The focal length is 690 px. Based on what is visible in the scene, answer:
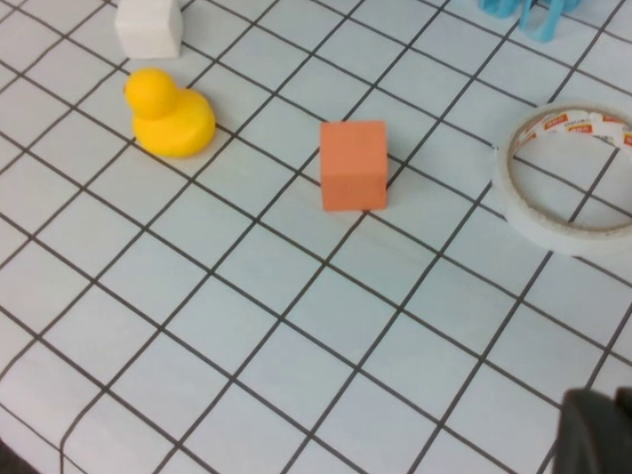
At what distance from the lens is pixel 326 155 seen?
1.220ft

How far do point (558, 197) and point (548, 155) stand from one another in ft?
0.095

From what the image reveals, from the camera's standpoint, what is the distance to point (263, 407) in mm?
341

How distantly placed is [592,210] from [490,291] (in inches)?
3.15

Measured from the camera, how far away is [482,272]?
37.3 centimetres

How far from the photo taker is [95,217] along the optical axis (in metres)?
0.401

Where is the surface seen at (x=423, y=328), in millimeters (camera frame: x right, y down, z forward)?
(56, 48, 358)

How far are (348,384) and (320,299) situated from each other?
0.049 metres

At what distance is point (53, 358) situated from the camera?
359 millimetres

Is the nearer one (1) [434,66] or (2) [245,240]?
(2) [245,240]

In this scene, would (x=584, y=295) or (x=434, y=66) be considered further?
(x=434, y=66)

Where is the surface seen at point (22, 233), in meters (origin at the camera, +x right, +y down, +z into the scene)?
(-0.167, -0.002, 0.398)

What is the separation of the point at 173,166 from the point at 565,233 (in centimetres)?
22.7

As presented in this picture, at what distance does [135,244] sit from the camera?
39.1 centimetres

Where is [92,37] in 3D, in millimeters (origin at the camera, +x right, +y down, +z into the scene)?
(-151, -135, 474)

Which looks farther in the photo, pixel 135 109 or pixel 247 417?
pixel 135 109

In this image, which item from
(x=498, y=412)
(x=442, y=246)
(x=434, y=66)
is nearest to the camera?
(x=498, y=412)

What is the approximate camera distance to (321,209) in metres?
0.398

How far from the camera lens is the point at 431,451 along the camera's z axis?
32.7 centimetres

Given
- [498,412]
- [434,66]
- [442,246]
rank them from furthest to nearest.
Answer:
1. [434,66]
2. [442,246]
3. [498,412]

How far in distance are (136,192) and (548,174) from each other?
0.241 metres

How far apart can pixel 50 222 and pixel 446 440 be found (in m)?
0.250

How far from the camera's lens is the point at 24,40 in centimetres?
47.4
